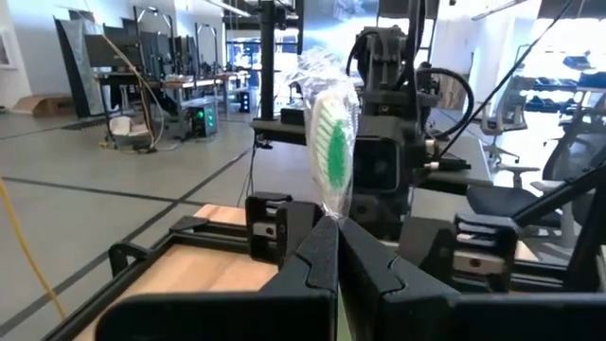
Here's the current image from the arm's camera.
Input: how far is it the wrapped green toothbrush at pixel <330, 142> to point <534, 238>
Options: 562.3 centimetres | 349.3 centimetres | 134.7 centimetres | 216.9 centimetres
Output: 216.9 centimetres
Input: how far is it point <439, 229> to point <510, 271>
Options: 4.9 centimetres | 1.2 centimetres | 9.9 centimetres | 2.5 centimetres
Output: 4.9 centimetres
Input: how far is it point <225, 42> to point <212, 32>
Options: 12.6 centimetres | 6.1 centimetres | 25.9 centimetres
Output: 25.9 centimetres
Input: how far is it point <60, 99> to point <119, 312>
Options: 698.5 centimetres | 391.5 centimetres
Output: 698.5 centimetres
Input: How far back from the lens is point <534, 238>?
Options: 103.4 centimetres | 177.2 centimetres
Output: 177.2 centimetres
Input: From the camera's point of view, is the wrapped green toothbrush at pixel <330, 142> or point <225, 42> farther away?
Options: point <225, 42> | the wrapped green toothbrush at pixel <330, 142>
Output: point <225, 42>
Input: What's the camera depth reading for point <60, 99>?
Options: 285.3 centimetres | 80.6 centimetres | 151.7 centimetres | 536.5 centimetres
Output: 536.5 centimetres
